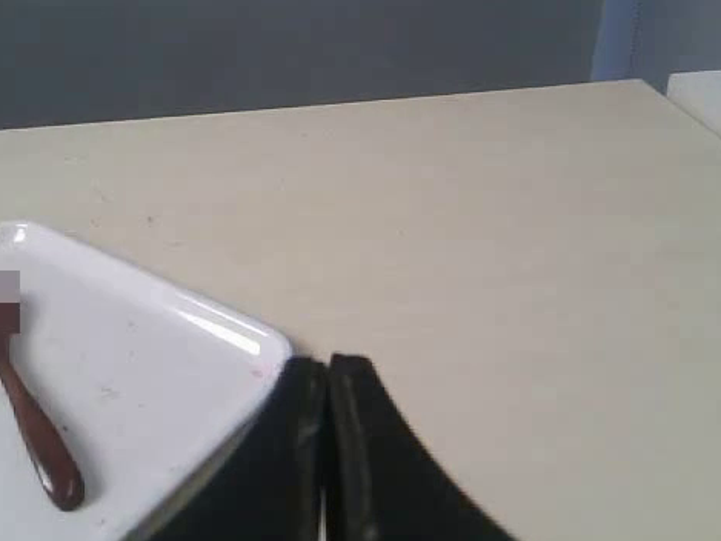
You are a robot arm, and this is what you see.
Compared to the surface at (549,489), how much farther from the lens is the surface at (197,131)? [millimetres] -> 303 mm
depth of the surface at (134,417)
[millimetres] -> 374 mm
Work out how far the surface at (300,443) is from the camera's viewpoint. [millimetres] -> 90 mm
Estimate the true distance between the surface at (586,288) and the surface at (300,443). [millimetres] -> 392 mm
How far are the surface at (5,487) and the surface at (197,131) from each other? [millimetres] -> 371 mm
